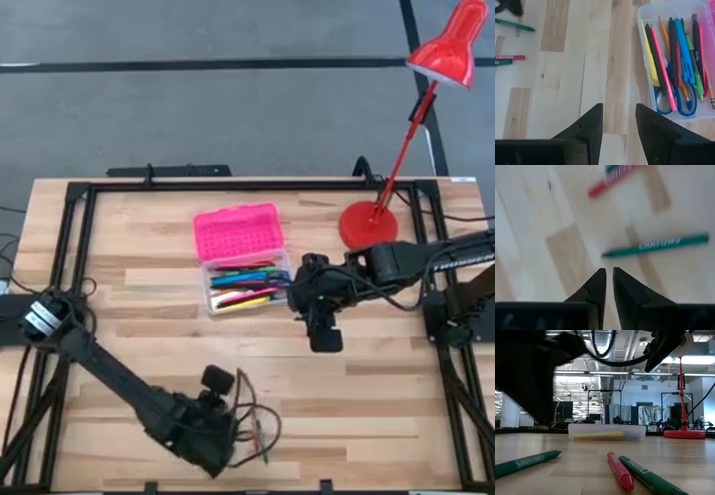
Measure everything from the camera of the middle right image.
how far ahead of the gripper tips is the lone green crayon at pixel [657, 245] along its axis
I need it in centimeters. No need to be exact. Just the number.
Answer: 2
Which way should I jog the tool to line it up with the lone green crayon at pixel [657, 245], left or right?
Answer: right
